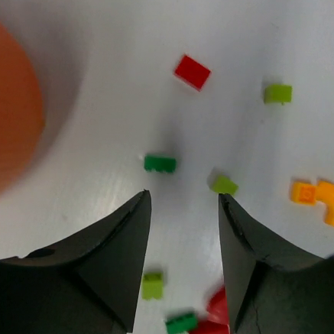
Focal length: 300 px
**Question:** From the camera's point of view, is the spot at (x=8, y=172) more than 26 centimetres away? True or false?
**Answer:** False.

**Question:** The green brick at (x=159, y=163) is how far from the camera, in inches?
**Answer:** Roughly 8.8 inches.

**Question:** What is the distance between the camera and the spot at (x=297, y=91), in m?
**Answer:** Roughly 0.227 metres.

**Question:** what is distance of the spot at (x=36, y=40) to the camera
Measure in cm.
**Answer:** Roughly 22.6 centimetres.

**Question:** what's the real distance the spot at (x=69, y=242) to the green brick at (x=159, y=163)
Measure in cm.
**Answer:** Roughly 14.1 centimetres.

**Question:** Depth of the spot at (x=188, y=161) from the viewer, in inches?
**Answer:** Roughly 9.1 inches.

